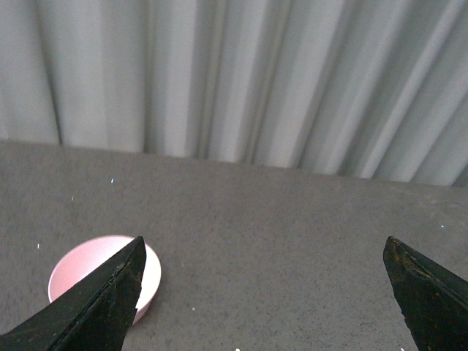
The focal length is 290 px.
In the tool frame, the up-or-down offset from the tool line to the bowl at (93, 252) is 0.201 m down.
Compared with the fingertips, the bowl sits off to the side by 0.191 m left.
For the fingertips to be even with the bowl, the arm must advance 0.200 m.
